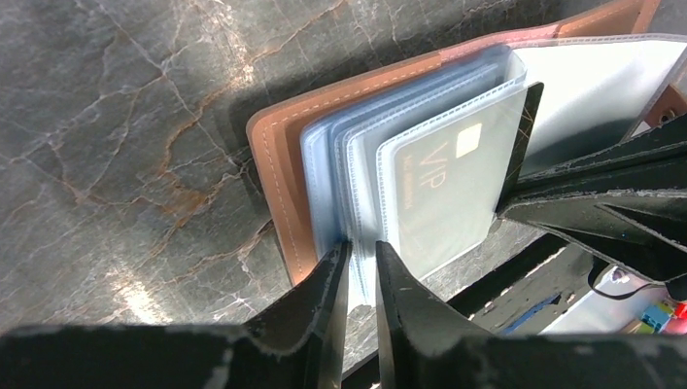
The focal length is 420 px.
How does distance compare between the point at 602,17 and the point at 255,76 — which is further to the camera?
the point at 602,17

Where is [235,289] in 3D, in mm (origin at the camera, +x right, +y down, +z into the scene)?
(-35, 31, 140)

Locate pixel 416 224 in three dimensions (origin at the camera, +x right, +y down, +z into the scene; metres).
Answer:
(0.026, 0.011, 0.148)

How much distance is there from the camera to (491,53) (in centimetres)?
12.3

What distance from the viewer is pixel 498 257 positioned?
0.240 m

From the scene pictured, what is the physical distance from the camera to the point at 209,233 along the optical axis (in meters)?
0.123

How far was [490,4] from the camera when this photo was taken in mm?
134

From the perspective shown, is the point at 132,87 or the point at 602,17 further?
the point at 602,17

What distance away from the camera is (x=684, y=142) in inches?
5.53

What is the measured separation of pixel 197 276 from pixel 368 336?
10.6 centimetres

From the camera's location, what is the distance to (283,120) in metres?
0.106

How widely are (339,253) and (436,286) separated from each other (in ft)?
0.356

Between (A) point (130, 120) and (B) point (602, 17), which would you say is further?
(B) point (602, 17)

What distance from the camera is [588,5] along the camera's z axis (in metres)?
0.162

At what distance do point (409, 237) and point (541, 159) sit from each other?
0.066m

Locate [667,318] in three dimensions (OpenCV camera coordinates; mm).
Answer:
(527, 202, 651)

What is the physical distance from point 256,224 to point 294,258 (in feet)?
0.055

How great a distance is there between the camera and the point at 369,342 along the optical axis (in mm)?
210

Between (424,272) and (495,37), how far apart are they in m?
0.095

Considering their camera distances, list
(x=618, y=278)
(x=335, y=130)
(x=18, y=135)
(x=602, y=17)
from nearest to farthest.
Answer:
1. (x=18, y=135)
2. (x=335, y=130)
3. (x=602, y=17)
4. (x=618, y=278)

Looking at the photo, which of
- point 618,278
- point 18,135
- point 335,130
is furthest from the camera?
point 618,278

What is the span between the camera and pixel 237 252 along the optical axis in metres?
0.132

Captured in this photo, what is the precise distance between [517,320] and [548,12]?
241 millimetres
